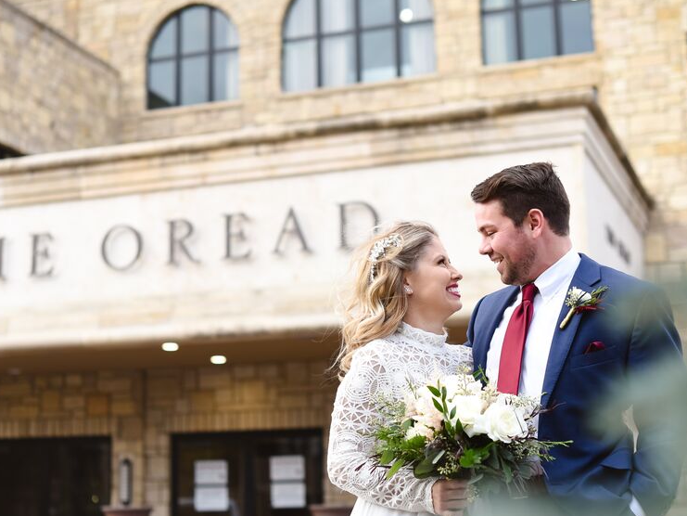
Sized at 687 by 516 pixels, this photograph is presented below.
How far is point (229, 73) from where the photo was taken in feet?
57.4

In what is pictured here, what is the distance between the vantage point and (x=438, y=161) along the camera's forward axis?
10076 mm

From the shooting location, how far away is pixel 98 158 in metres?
11.1

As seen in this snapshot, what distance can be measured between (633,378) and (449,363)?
2.71 metres

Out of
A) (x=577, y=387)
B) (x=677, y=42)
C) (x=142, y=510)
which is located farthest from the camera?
(x=677, y=42)

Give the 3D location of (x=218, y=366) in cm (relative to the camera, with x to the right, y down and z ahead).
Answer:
(-163, 141, 1383)

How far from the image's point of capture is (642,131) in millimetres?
14568

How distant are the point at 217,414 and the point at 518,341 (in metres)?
10.8

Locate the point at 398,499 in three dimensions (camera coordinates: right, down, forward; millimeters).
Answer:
(166, 738, 3270)

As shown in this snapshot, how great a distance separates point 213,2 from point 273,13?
1.18m

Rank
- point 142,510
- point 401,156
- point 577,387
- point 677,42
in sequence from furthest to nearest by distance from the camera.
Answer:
point 677,42 → point 142,510 → point 401,156 → point 577,387

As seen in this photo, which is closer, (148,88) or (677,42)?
(677,42)

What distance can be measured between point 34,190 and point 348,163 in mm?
3539

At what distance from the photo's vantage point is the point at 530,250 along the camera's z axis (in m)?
3.35

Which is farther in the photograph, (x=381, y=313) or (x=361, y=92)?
(x=361, y=92)

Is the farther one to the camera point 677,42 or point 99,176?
point 677,42

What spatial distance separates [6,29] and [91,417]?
5966 mm

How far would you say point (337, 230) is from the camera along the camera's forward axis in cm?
1028

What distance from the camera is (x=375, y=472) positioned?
336cm

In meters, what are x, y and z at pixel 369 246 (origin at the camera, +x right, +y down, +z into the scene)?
(0.09, -0.04, 3.72)

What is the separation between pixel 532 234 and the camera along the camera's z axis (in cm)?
335

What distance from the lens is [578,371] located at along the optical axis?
3115mm

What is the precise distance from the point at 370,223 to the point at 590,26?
704 cm
